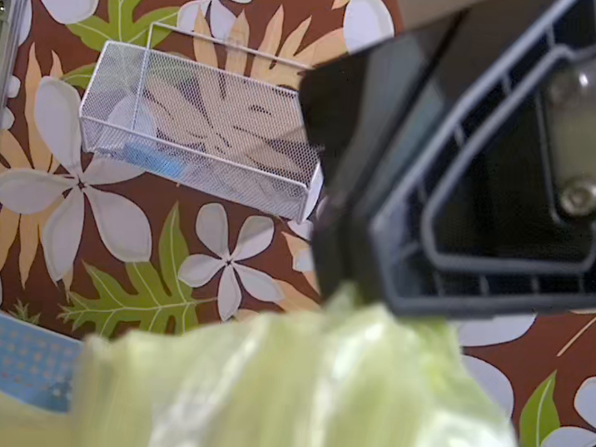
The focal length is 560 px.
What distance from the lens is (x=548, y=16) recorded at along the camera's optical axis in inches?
4.66

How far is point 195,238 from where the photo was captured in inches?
29.48

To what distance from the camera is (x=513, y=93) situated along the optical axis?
114 mm

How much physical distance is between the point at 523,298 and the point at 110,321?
75.0 centimetres

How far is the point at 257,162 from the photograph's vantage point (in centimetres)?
72.3

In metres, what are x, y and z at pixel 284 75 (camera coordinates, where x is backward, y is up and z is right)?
(-0.711, 0.161, -0.023)

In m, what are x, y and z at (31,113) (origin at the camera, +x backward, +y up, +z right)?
(-0.755, 0.142, -0.373)

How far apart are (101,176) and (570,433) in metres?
0.68

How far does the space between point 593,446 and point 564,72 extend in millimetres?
735

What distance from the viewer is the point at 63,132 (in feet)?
2.47

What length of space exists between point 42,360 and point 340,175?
549 millimetres

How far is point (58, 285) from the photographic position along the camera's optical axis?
78.4cm

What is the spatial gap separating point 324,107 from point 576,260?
7.3 centimetres

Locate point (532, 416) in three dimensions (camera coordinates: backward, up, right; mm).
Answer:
(-734, -231, 286)

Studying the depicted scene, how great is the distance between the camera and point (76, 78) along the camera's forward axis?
74.1 cm

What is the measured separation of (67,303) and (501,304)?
784 millimetres

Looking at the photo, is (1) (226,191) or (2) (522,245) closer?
(2) (522,245)

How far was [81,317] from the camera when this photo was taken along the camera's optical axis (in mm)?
786

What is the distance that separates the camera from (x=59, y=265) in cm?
77.9
